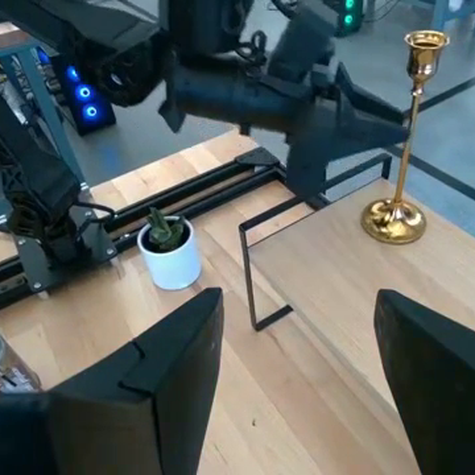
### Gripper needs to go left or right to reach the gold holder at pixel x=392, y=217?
Right.

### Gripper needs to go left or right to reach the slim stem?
Right.

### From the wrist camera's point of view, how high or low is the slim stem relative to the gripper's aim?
Roughly 1.7 in up.

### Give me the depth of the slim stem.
The slim stem sits about 14.0 in away.

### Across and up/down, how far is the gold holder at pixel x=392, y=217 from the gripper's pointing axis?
Shift 4.8 in right and 3.3 in down.

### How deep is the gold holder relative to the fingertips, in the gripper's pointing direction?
Looks like 12.9 in.

